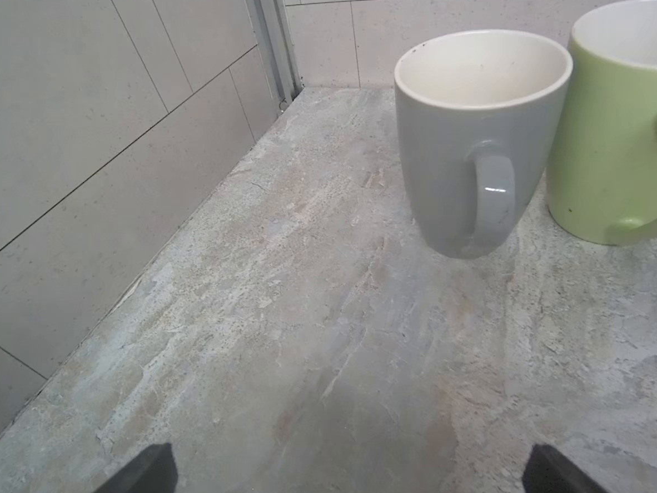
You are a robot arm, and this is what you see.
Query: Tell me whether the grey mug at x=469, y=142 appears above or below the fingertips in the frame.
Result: above
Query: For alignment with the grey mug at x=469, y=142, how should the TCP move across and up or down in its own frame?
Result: 5.1 centimeters to the right; 5.2 centimeters up
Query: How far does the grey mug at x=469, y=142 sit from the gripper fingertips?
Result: about 12.4 centimeters
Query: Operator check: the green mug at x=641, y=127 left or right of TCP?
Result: right
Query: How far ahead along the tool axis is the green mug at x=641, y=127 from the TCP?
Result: about 10.6 centimeters
